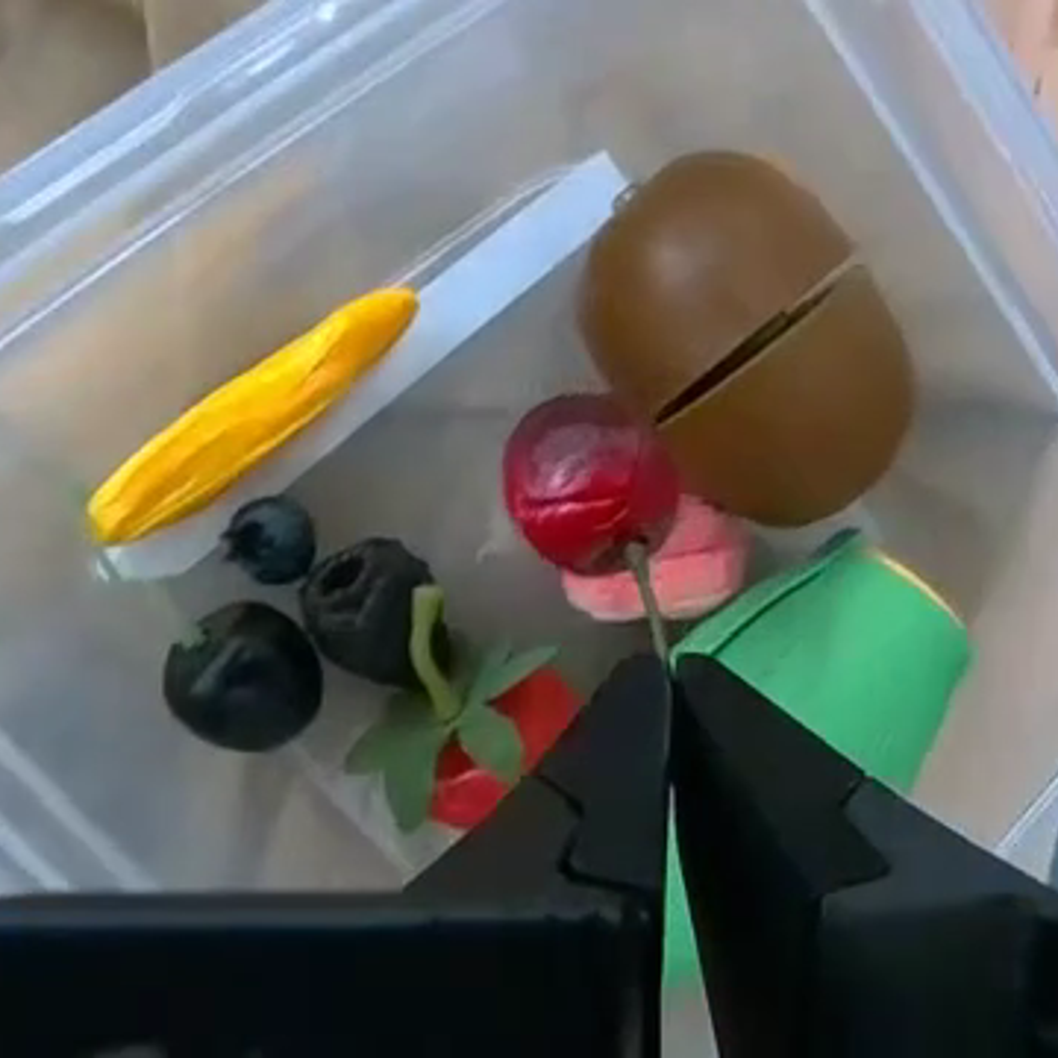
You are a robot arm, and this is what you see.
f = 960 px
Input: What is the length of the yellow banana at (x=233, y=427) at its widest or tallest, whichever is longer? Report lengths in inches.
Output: 2.6 inches
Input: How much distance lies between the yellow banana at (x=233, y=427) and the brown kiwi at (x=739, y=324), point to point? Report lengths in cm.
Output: 8.4 centimeters
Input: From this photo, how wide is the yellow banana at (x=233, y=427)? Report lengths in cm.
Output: 1.3 centimeters
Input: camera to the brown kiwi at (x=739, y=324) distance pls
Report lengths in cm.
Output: 15.3 centimeters
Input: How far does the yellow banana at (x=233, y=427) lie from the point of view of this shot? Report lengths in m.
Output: 0.157 meters
